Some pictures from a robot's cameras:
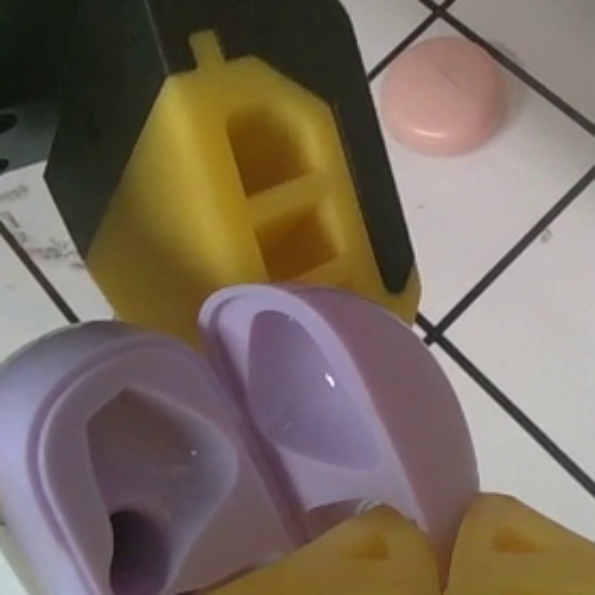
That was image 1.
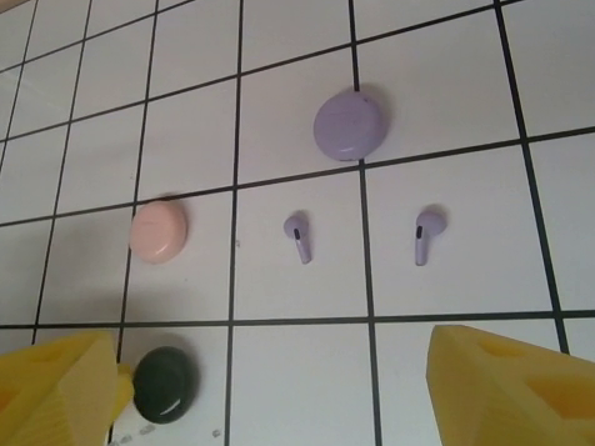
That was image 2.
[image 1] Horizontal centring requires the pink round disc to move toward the left.
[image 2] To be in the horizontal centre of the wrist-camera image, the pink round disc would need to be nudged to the right.
